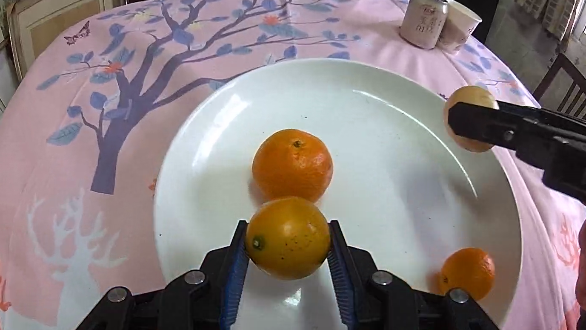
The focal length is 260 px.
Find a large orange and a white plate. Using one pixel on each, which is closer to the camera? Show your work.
Large orange: pixel (292, 163), depth ≈ 13.9 cm
White plate: pixel (408, 198), depth ≈ 17.8 cm
Comparison: 13.9 < 17.8
Closer: large orange
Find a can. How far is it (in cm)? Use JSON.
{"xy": [427, 9], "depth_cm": 29.8}
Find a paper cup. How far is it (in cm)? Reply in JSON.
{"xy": [462, 22], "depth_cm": 30.2}
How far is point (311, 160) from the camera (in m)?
0.14
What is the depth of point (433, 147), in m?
0.20
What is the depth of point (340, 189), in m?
0.18
